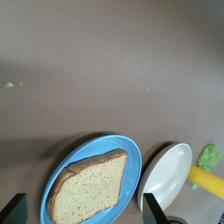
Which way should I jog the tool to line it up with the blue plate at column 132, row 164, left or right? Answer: right
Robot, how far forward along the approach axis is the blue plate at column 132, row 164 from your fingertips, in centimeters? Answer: about 20.9 centimetres
